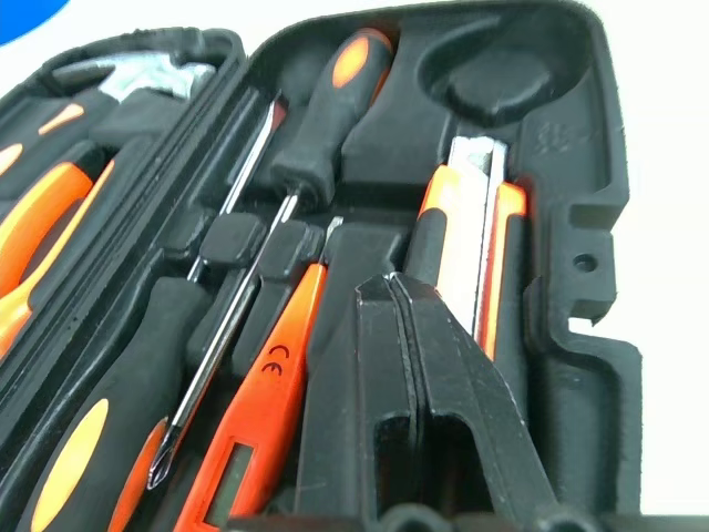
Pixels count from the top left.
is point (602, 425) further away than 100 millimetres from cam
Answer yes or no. no
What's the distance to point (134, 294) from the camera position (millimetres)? Around 133 millimetres.
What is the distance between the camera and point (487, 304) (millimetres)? Depth: 101 millimetres.
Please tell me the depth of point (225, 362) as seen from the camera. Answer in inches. Depth: 4.9 inches.
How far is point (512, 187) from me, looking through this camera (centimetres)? The camera is 11.8 centimetres from point (512, 187).
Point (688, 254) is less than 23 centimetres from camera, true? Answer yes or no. yes
